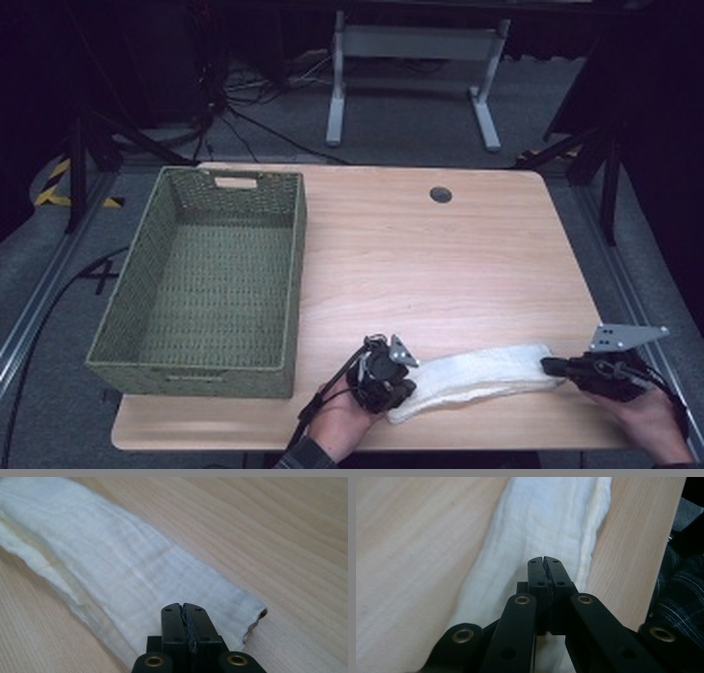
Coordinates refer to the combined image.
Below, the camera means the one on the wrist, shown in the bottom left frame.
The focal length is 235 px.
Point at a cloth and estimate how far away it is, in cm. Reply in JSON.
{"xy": [138, 569], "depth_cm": 13.3}
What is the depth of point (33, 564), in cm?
16.1
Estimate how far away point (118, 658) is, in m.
0.13
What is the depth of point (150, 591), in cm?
12.2
